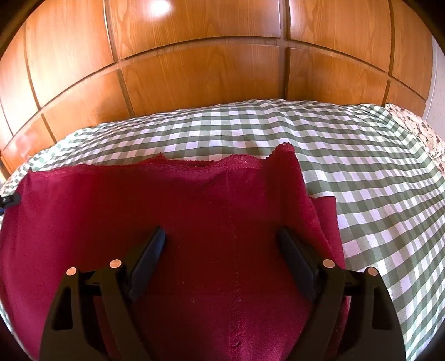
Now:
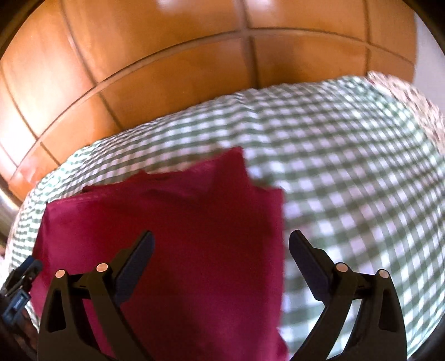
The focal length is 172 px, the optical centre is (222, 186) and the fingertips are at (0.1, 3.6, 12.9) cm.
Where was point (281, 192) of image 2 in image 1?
[335, 201]
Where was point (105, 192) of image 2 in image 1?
[110, 171]
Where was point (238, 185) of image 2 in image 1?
[293, 186]
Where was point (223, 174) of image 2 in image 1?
[274, 171]
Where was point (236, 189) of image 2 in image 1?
[293, 190]
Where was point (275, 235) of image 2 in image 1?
[332, 244]
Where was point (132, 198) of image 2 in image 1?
[145, 183]
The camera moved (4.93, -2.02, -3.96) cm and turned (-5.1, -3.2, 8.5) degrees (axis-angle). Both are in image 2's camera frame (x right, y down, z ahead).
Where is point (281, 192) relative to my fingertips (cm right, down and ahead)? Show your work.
Match in image 1: (335, 201)
Lens distortion: too large to triangulate
Depth ≈ 16.3 cm
Right of the camera ≈ 5.9 cm
Down from the camera ≈ 0.5 cm
Offset = (right, down, depth) - fingertips = (5.9, 0.5, 16.3) - (0.1, 3.6, 12.9) = (5.8, -3.1, 3.4) cm
Between the fingers? no
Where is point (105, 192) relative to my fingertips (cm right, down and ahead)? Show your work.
Match in image 1: (110, 171)
Lens distortion: significant, but it mostly cancels in the depth
Without the rotation = (110, 171) rotated by (5.1, 3.2, -8.5) degrees = (120, 172)
Shift in y = 172 - 192 = -20 px
Pixels from centre = 172 - 186 = -14 px
Depth = (focal length · move down - pixels from centre · move ahead) / shift = (172 · (-2.02) - (-14) · (-3.96)) / (-20) = (-347.44 - 55.44) / (-20) = -402.88 / (-20) = 20.1 cm
Right of the camera ≈ -16.3 cm
Down from the camera ≈ 0.7 cm
Offset = (right, down, depth) - fingertips = (-16.3, 0.7, 20.1) - (0.1, 3.6, 12.9) = (-16.4, -2.9, 7.2) cm
Between the fingers? no
